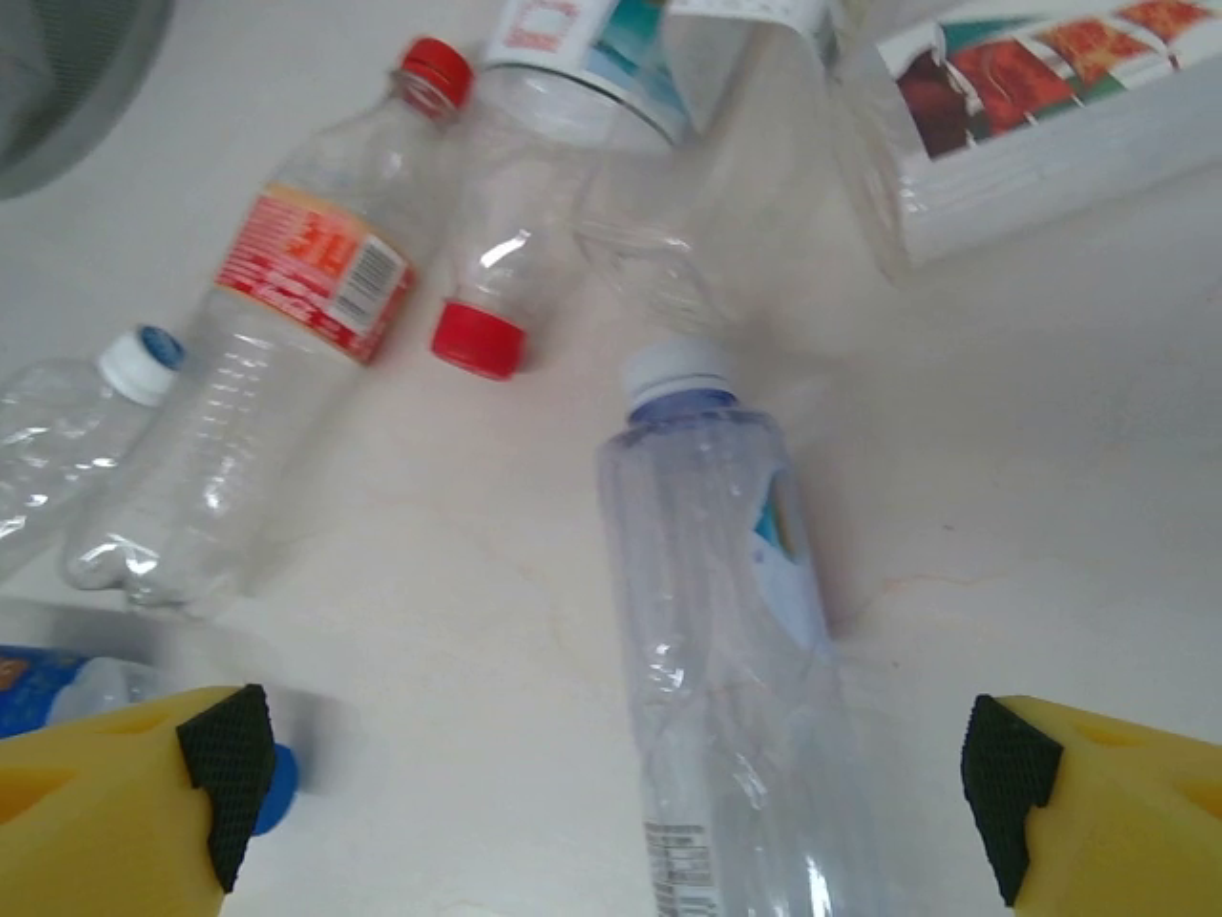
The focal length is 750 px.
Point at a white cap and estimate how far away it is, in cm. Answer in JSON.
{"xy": [142, 362], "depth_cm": 30.6}
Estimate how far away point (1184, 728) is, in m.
0.18
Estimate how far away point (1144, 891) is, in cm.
6.5
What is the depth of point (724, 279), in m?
0.26
